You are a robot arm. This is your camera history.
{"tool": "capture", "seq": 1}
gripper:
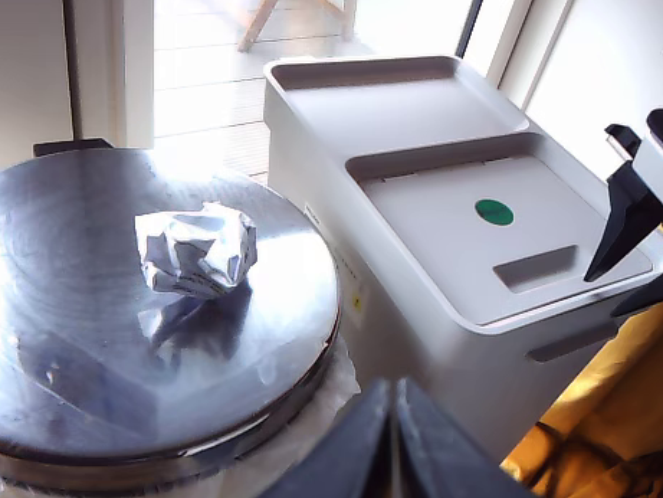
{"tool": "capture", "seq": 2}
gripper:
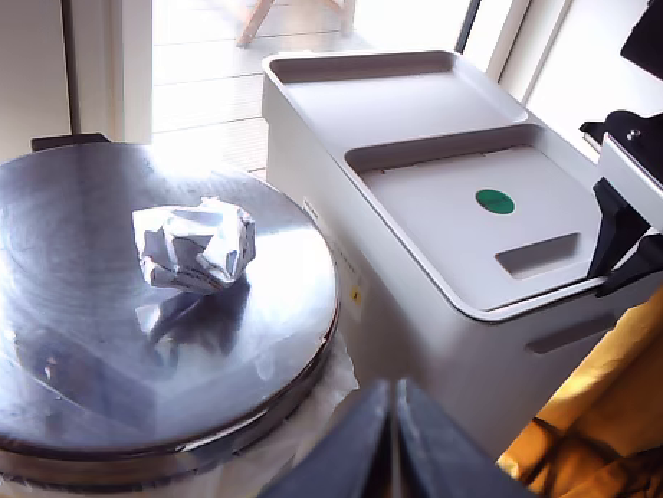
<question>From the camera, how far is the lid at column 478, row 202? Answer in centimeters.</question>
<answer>56.9 centimeters.</answer>
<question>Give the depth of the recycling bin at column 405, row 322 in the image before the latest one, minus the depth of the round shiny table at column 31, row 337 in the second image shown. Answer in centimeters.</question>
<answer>11.1 centimeters.</answer>
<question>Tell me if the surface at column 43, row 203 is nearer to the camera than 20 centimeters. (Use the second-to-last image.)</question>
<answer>No.</answer>
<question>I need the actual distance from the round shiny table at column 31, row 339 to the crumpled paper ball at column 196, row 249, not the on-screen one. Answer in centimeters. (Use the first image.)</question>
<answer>10.5 centimeters.</answer>
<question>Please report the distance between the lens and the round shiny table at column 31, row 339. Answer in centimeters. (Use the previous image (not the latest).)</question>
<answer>39.1 centimeters.</answer>
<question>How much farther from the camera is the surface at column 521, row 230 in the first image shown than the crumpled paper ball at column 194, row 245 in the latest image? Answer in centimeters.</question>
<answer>14.0 centimeters.</answer>
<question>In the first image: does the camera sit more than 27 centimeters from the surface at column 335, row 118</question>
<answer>Yes.</answer>
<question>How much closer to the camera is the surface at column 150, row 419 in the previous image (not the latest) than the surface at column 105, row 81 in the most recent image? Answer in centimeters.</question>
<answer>31.4 centimeters.</answer>
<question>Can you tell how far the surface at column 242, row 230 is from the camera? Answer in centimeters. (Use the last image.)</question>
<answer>42.8 centimeters.</answer>
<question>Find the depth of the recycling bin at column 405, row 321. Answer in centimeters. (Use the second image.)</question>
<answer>49.9 centimeters.</answer>
